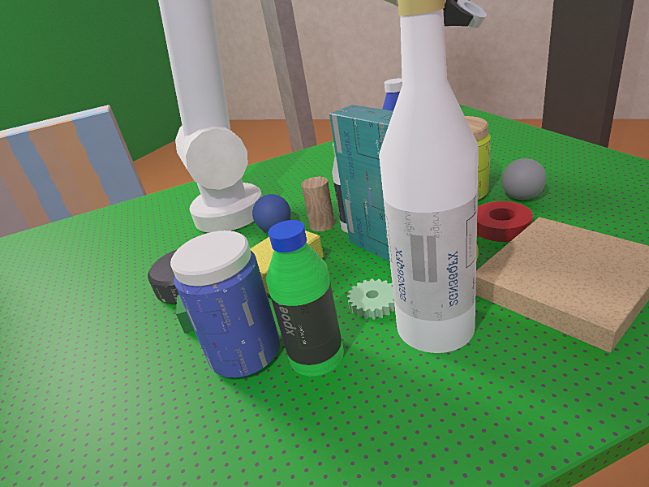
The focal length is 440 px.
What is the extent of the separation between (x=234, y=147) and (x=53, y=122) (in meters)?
1.06

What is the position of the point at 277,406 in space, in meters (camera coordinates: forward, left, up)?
(0.393, 0.041, -0.144)

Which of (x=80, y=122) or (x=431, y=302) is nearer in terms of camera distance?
(x=431, y=302)

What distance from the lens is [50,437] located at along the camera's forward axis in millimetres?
405

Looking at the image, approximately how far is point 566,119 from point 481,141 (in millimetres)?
1705

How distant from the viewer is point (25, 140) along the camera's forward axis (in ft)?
4.49

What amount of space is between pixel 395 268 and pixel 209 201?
39.1 centimetres

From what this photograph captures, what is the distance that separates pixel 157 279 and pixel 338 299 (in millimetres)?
222

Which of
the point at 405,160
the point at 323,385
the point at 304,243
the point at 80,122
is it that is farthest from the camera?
the point at 80,122

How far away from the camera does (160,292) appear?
0.54 m

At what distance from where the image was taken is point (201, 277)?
14.34 inches

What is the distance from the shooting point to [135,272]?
2.072 ft

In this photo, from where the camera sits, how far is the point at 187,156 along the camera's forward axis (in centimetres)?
61.7

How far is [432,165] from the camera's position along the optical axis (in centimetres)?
31.8

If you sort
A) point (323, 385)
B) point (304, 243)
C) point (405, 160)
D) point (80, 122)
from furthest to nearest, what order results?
point (80, 122)
point (323, 385)
point (304, 243)
point (405, 160)

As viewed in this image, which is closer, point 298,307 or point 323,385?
point 298,307

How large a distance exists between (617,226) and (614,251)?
4.01 inches

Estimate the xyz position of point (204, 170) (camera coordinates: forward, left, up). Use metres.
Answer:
(0.636, 0.171, 0.105)

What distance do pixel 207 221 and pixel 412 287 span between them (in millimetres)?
396

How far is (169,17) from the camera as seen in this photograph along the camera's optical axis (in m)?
0.56

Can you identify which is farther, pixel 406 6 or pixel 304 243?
pixel 304 243

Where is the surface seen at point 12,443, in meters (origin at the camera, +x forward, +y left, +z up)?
(0.406, 0.286, -0.183)

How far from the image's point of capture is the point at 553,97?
6.643ft
